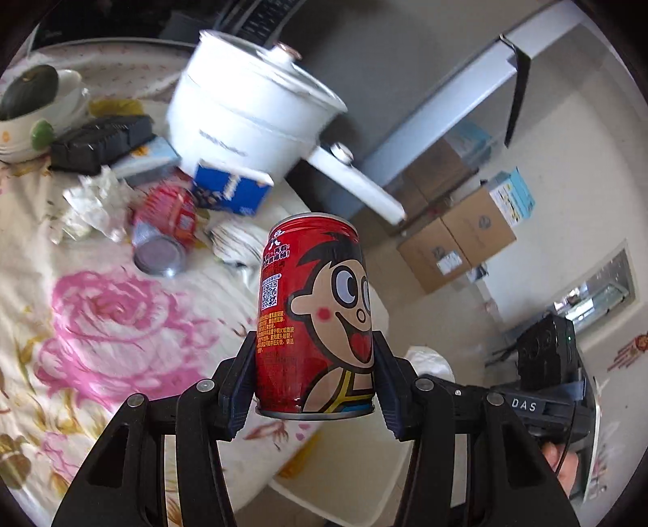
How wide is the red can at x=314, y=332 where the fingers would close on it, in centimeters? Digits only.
4.1
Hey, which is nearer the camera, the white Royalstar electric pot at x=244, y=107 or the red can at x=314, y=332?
red can
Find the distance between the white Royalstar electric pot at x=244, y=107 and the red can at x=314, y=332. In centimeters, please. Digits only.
25.5
